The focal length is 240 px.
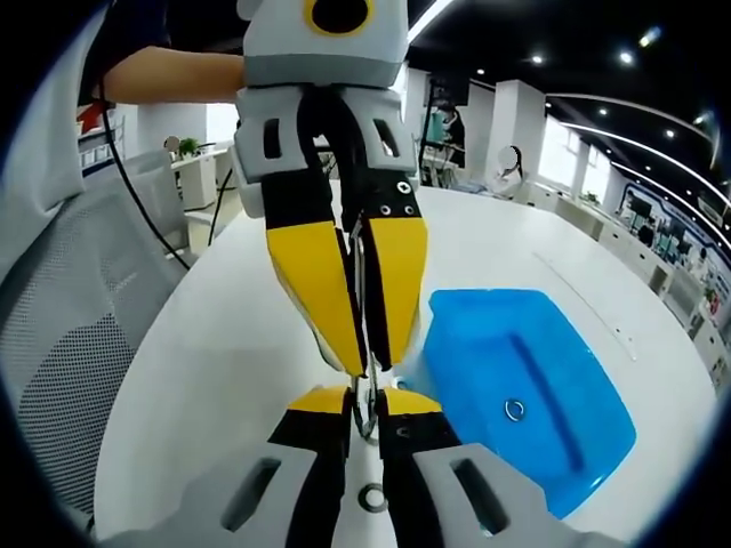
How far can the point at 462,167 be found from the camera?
2237 mm

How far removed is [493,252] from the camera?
0.37 meters

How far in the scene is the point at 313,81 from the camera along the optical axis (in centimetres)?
8.5

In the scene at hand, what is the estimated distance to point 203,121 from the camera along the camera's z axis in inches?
122.18

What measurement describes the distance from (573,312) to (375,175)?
13.45 inches

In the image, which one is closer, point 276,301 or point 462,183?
point 276,301

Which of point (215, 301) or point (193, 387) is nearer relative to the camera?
point (193, 387)

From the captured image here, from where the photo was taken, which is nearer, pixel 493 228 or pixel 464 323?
pixel 464 323

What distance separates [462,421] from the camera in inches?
4.50

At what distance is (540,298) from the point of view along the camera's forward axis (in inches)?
7.07

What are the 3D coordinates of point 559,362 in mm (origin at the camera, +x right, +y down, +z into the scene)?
(161, 70, 147)

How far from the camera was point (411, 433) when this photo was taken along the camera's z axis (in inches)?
2.69

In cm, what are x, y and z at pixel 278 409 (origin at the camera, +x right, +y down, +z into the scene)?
(-5.9, 8.5, 13.4)

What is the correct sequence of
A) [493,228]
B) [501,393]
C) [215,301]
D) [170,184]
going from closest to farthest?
1. [501,393]
2. [215,301]
3. [493,228]
4. [170,184]

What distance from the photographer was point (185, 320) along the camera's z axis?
0.18 meters

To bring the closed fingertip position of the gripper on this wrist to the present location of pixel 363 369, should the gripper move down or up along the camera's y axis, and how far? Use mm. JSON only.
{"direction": "up", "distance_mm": 35}

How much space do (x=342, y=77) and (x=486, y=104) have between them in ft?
16.79

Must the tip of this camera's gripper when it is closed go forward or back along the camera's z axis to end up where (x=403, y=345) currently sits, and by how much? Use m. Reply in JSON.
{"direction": "back", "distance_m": 0.053}

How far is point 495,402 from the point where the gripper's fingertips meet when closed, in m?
0.10

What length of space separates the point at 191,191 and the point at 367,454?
360.9 centimetres

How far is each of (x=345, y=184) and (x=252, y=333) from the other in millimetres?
155

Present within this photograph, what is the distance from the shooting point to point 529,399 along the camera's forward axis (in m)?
0.14

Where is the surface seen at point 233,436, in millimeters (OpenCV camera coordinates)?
(-84, 99, 110)

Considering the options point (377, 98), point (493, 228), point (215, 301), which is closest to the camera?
point (377, 98)

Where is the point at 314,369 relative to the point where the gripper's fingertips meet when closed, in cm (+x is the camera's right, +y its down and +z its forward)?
(-4.3, 0.5, 4.1)

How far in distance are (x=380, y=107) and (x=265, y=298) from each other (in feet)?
0.65

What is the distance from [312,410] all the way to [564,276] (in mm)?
455
